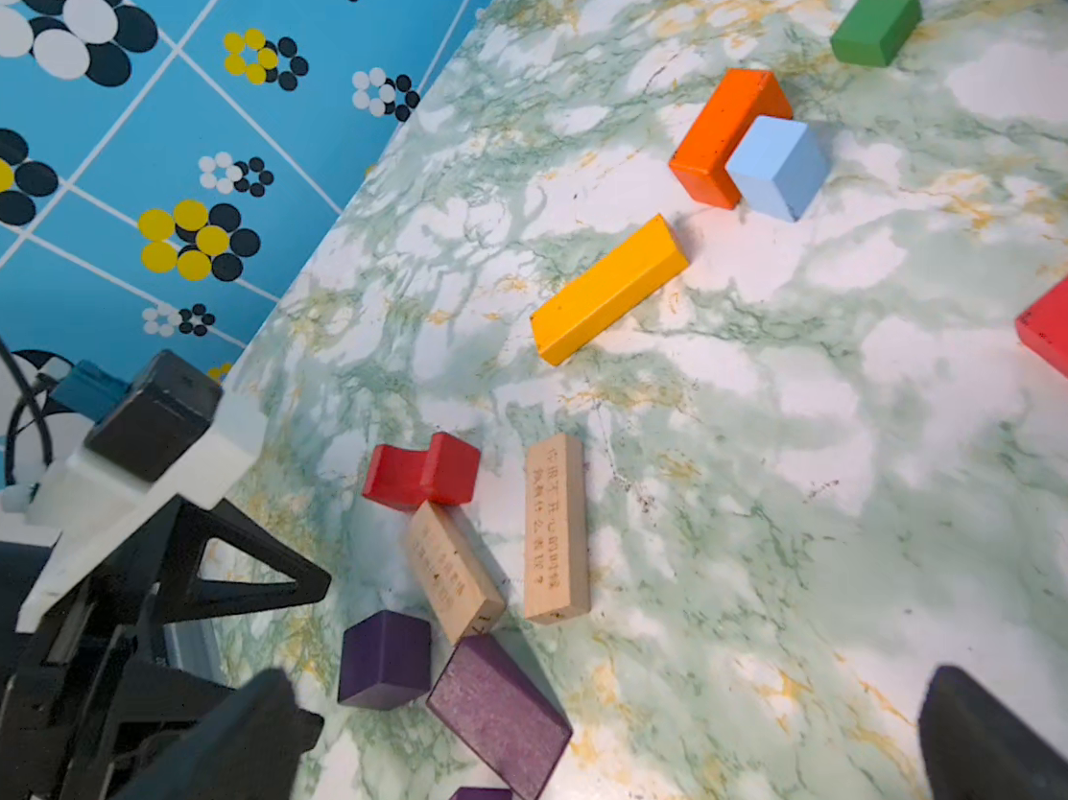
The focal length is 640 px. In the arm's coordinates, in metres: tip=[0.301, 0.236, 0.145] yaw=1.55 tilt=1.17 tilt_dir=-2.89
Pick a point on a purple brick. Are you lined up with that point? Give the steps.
Purple brick: pixel (488, 703)
Spot straight below the gripper: (852, 773)
Error right in the picture: about -0.133 m
Error up in the picture: about 0.024 m
Picture right, in the arm's axes = (cos(yaw), sin(yaw)) = (cos(1.55), sin(1.55)) = (0.021, 1.000)
Picture up, in the arm's axes = (-sin(yaw), cos(yaw)) = (-1.000, 0.021)
Move = error right * picture right + error up * picture up = -0.133 * (0.021, 1.000) + 0.024 * (-1.000, 0.021) = (-0.027, -0.132) m
Goal = tip + move = (0.301, 0.236) + (-0.027, -0.132) = (0.274, 0.104) m
Distance to move = sqrt((-0.027)^2 + (-0.132)^2) = 0.135 m
Lined up (within 0.02 m)? 0.135 >= 0.02, so no
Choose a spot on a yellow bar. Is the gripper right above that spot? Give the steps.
Yellow bar: pixel (590, 304)
Spot straight below the gripper: (852, 773)
Error right in the picture: about -0.082 m
Error up in the picture: about 0.189 m
Picture right, in the arm's axes = (cos(yaw), sin(yaw)) = (cos(1.55), sin(1.55)) = (0.021, 1.000)
Picture up, in the arm's axes = (-sin(yaw), cos(yaw)) = (-1.000, 0.021)
Move = error right * picture right + error up * picture up = -0.082 * (0.021, 1.000) + 0.189 * (-1.000, 0.021) = (-0.191, -0.078) m
Goal = tip + move = (0.301, 0.236) + (-0.191, -0.078) = (0.110, 0.158) m
Distance to move = sqrt((-0.191)^2 + (-0.078)^2) = 0.206 m
Lined up (within 0.02 m)? 0.206 >= 0.02, so no
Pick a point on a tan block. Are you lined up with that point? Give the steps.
Tan block: pixel (552, 463)
Spot straight below the gripper: (852, 773)
Error right in the picture: about -0.104 m
Error up in the picture: about 0.114 m
Picture right, in the arm's axes = (cos(yaw), sin(yaw)) = (cos(1.55), sin(1.55)) = (0.021, 1.000)
Picture up, in the arm's axes = (-sin(yaw), cos(yaw)) = (-1.000, 0.021)
Move = error right * picture right + error up * picture up = -0.104 * (0.021, 1.000) + 0.114 * (-1.000, 0.021) = (-0.116, -0.102) m
Goal = tip + move = (0.301, 0.236) + (-0.116, -0.102) = (0.185, 0.134) m
Distance to move = sqrt((-0.116)^2 + (-0.102)^2) = 0.154 m
Lined up (within 0.02 m)? 0.154 >= 0.02, so no
